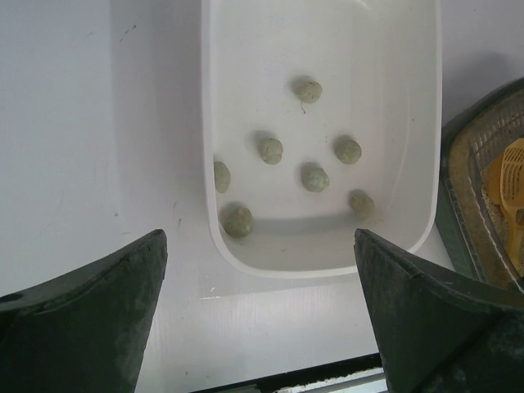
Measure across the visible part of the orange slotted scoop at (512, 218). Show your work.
Real span ≈ 16.0 cm
Opposite edges: (512, 144), (512, 262)
Apparent span = 262 − 144 = 118 px
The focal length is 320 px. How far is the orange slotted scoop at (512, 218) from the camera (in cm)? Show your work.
Depth = focal length × real span / apparent span = 320 × 16.0 / 118 = 43.4 cm
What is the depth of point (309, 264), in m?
0.345
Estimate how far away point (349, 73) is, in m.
0.416
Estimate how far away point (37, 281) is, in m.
0.314
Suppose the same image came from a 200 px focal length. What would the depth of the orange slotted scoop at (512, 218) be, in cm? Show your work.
Depth = focal length × real span / apparent span = 200 × 16.0 / 118 = 27.1 cm
